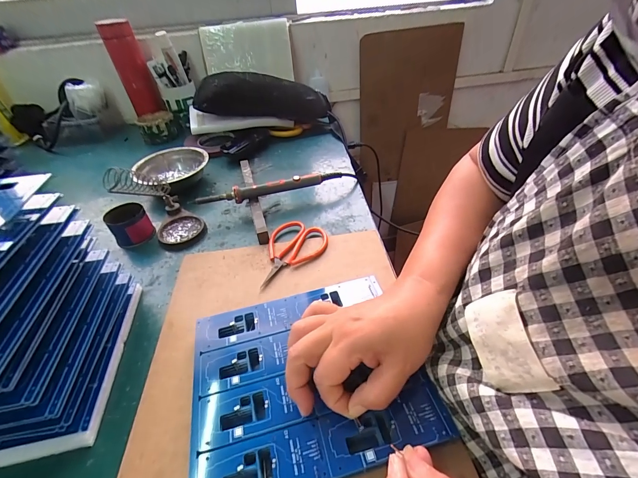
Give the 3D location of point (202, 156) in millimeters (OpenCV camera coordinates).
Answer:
(-211, -150, 561)

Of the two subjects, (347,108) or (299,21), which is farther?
(347,108)

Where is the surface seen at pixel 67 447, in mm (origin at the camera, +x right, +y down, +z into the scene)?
(-203, 169, 250)

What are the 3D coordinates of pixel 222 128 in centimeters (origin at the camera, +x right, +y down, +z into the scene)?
(-19.3, -22.1, 61.8)

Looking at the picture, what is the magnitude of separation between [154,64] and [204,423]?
2.254 ft

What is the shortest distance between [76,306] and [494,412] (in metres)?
0.34

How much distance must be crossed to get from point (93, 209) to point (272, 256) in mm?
341

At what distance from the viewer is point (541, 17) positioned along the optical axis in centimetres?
70.0

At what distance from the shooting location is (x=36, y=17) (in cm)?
65.0

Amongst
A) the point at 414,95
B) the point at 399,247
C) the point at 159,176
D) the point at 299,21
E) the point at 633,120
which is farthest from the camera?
the point at 399,247

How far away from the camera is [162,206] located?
50.1 cm

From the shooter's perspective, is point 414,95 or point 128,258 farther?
point 414,95

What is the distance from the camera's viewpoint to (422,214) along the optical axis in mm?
982

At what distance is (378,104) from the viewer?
2.531ft

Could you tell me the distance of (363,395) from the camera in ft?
0.72

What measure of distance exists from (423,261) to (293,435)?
17.3 cm

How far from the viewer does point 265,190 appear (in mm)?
468

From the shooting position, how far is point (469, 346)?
227 millimetres

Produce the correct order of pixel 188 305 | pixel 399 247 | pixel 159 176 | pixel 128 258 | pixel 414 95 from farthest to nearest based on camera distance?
pixel 399 247, pixel 414 95, pixel 159 176, pixel 128 258, pixel 188 305

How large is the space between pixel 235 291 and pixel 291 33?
55.2 centimetres

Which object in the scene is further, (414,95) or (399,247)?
(399,247)

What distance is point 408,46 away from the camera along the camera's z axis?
661 mm

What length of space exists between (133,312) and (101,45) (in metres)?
0.61
